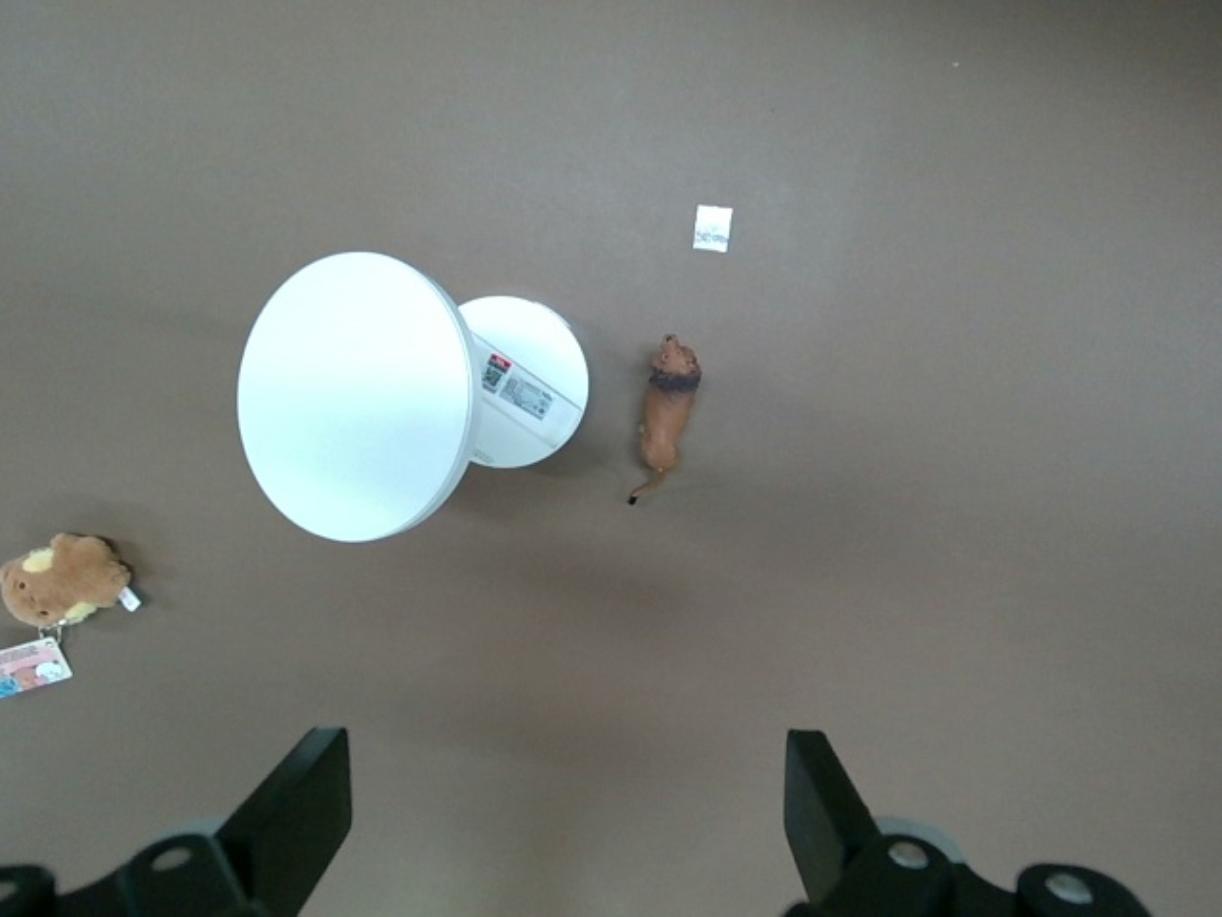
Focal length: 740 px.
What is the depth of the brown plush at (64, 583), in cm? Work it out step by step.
True size: about 5.8 cm
Edge pixels: (46, 547), (83, 618)
Apparent size = sqrt((83 - 46)^2 + (618 - 547)^2) = 80 px
Depth = focal length * true size / apparent size = 740 * 5.8 / 80 = 53.6 cm
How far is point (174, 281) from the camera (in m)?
0.521
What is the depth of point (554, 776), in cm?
60.2
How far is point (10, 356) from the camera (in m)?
0.532
